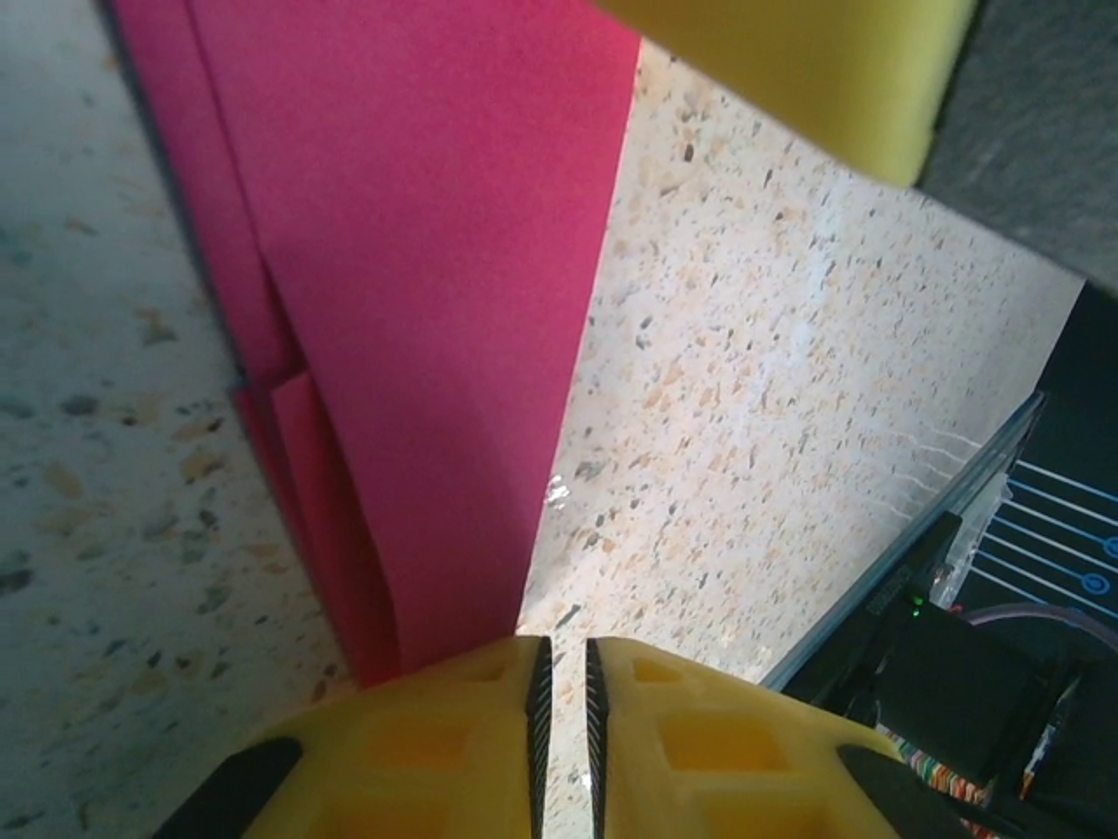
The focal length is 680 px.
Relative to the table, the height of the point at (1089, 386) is 2.4 cm.
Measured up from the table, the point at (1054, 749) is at 8.3 cm.
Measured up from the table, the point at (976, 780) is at 6.7 cm.
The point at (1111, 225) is 4.7 cm above the table.
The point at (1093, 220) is 4.6 cm above the table.
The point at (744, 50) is 2.8 cm above the table.
